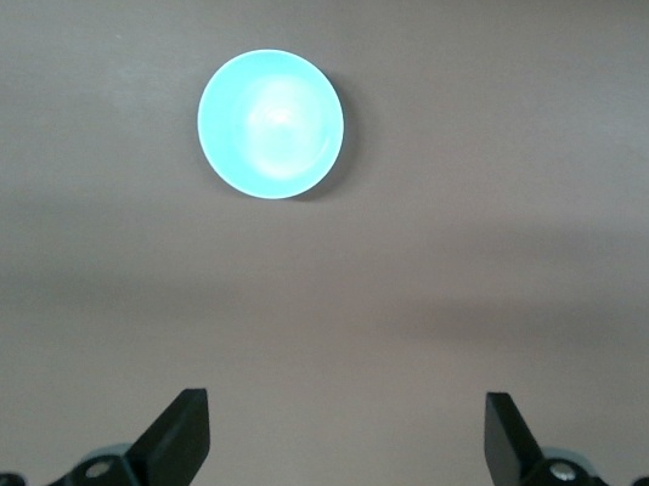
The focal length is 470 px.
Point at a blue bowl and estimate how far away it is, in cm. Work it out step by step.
Position in the image: (270, 108)
Opposite edges: (271, 50), (271, 198)
Apparent size = 198 - 50 = 148 px
True size ≈ 12.3 cm
Distance = focal length · true size / apparent size = 470 · 12.3 / 148 = 39.1 cm
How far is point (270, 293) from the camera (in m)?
0.455
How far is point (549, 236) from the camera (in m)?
0.444
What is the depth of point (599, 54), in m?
0.416
